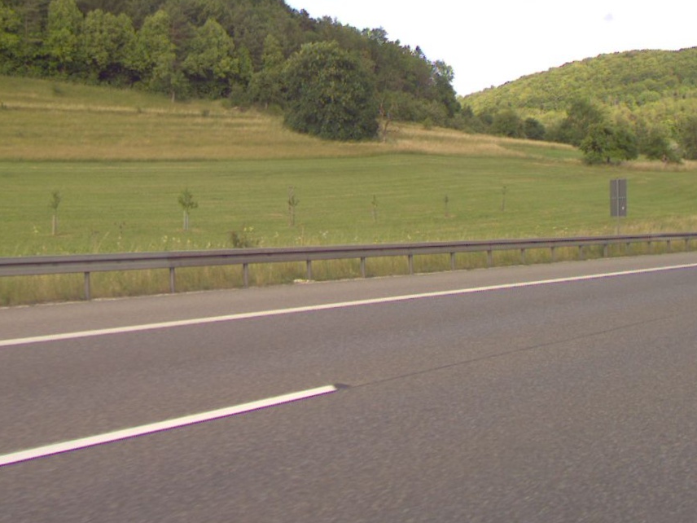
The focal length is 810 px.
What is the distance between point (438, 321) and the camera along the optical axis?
11410 mm

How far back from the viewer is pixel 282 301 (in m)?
13.3

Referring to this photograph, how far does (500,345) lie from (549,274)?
35.2ft

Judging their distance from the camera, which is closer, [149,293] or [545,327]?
[545,327]

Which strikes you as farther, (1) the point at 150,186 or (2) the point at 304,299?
(1) the point at 150,186

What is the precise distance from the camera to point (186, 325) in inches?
400

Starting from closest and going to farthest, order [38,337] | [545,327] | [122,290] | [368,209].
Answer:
[38,337] < [545,327] < [122,290] < [368,209]

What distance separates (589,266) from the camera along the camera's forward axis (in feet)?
76.1

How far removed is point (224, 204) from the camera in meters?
67.9

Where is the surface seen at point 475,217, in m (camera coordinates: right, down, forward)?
(10.90, -3.79, 75.41)

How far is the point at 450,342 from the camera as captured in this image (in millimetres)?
9586

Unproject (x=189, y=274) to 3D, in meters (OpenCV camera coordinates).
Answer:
(-3.31, 0.29, 16.64)

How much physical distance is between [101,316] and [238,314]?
6.34ft

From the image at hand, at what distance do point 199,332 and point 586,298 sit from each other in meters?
7.69

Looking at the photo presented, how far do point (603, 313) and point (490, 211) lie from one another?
6712cm

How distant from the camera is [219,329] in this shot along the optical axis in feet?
32.6

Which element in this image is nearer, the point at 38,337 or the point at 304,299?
the point at 38,337

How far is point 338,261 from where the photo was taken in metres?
21.4

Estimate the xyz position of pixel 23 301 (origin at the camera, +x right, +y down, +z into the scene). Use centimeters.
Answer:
(-526, 65, 1250)

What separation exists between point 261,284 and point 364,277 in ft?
10.0

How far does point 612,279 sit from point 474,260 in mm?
7043

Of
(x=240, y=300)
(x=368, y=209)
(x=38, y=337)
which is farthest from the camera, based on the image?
(x=368, y=209)

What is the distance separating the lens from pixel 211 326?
33.7 ft
